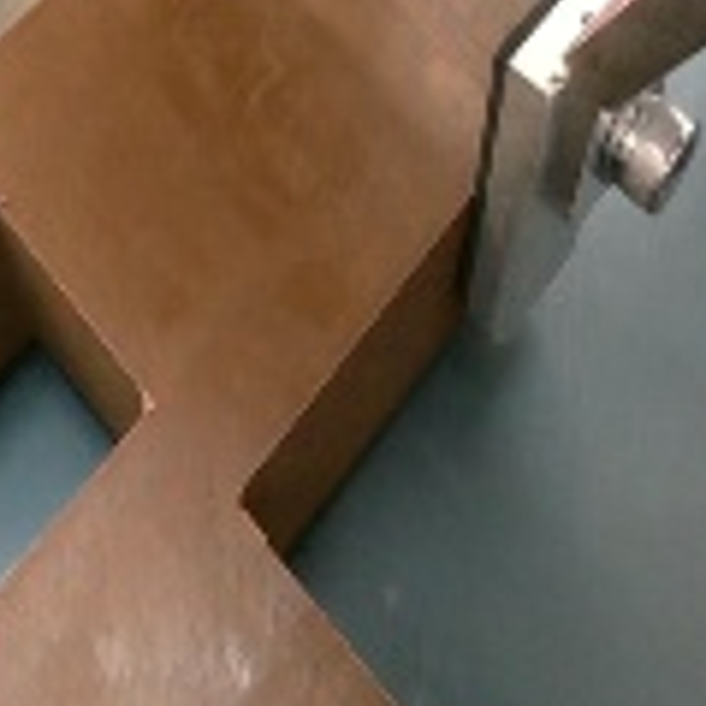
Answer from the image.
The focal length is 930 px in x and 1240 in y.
<question>Judging from the image, how far is pixel 418,364 from pixel 655,631? I need it in cm.</question>
<answer>approximately 4.5 centimetres</answer>
<question>Who's closer to the camera, pixel 32,637 or pixel 418,364?</question>
<answer>pixel 32,637</answer>
<question>which one closer to camera, pixel 643,329 or pixel 50,210?</question>
<answer>pixel 50,210</answer>
<question>I want the one farther from the camera, pixel 703,169 or pixel 608,507.</question>
<answer>pixel 703,169</answer>
<question>Estimate the distance from the camera to pixel 655,631. I need it in cm.</question>
<answer>approximately 13.8 centimetres</answer>
